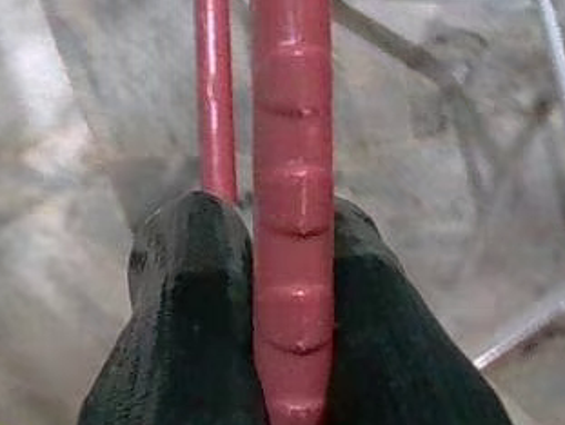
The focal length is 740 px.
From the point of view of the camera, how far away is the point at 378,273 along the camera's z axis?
0.237ft

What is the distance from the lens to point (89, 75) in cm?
72.4

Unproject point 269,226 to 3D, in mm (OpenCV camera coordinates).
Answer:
(-1, 1, 63)

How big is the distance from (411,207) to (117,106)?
0.35 meters

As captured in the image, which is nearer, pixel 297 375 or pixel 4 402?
pixel 297 375

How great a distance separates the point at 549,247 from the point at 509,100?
18.3 cm

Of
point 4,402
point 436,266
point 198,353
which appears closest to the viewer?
point 198,353

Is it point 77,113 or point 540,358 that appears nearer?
point 77,113

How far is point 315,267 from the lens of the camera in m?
0.06

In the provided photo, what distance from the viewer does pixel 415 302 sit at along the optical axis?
7.0 centimetres

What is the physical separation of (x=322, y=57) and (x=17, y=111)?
2.291 ft

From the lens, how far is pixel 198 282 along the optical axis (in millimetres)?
69

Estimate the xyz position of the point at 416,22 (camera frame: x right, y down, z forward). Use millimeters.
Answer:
(153, -217, 844)

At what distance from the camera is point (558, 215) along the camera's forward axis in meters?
0.92

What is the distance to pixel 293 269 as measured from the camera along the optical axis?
63 mm

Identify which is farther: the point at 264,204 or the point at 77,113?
the point at 77,113

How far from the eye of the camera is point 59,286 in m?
0.72

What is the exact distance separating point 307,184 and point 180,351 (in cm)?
1.8

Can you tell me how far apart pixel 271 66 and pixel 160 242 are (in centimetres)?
2.6

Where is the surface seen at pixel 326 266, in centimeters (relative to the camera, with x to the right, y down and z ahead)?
(0.4, 0.5, 6.4)

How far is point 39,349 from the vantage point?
71.8 cm

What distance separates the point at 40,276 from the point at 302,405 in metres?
0.70

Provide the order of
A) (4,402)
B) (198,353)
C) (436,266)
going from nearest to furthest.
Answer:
(198,353) → (4,402) → (436,266)
